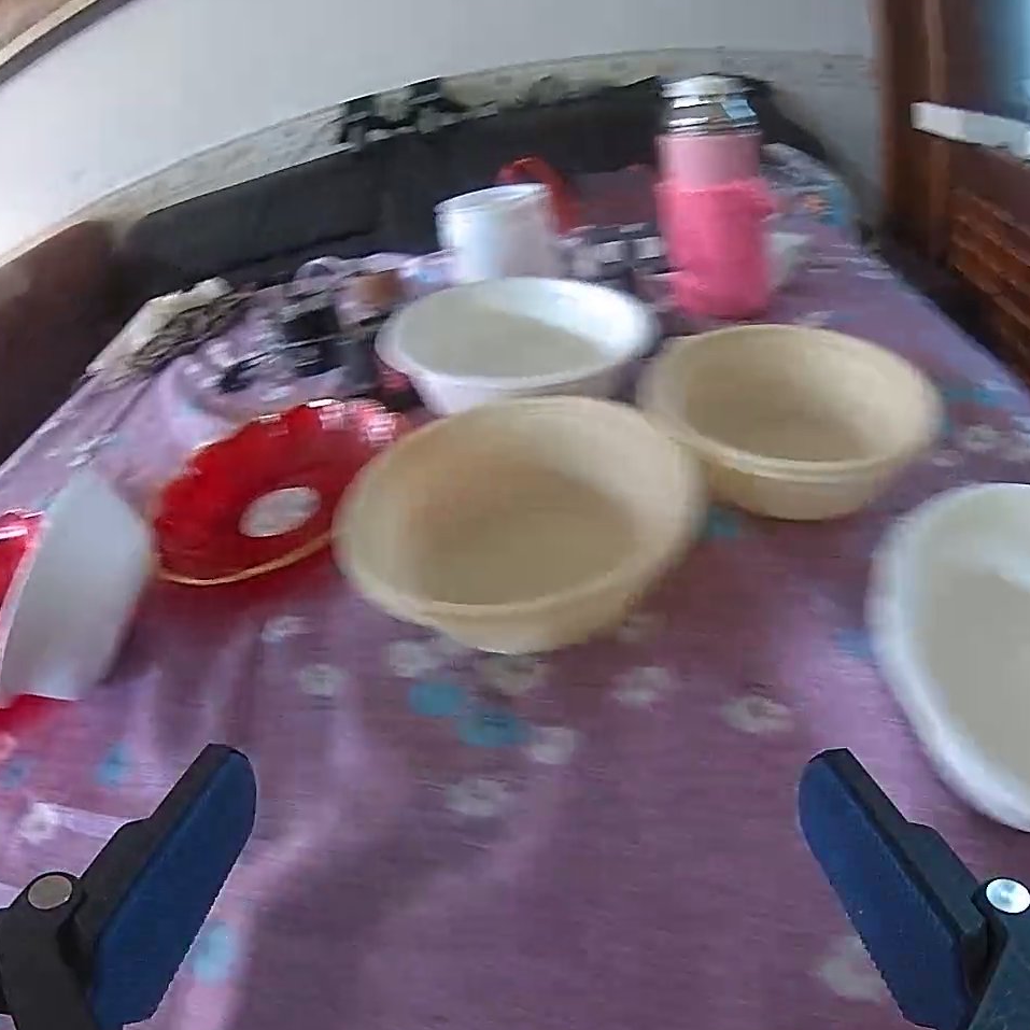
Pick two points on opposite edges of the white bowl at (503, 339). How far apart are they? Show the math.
Real size ≈ 15.6 cm
Edge pixels: (381, 356), (657, 327)
Size in pixels = sqrt((657 - 381)^2 + (356 - 327)^2) = 278 px
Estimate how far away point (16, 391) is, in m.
1.267
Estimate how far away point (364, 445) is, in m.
0.382
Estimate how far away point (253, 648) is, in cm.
28.9
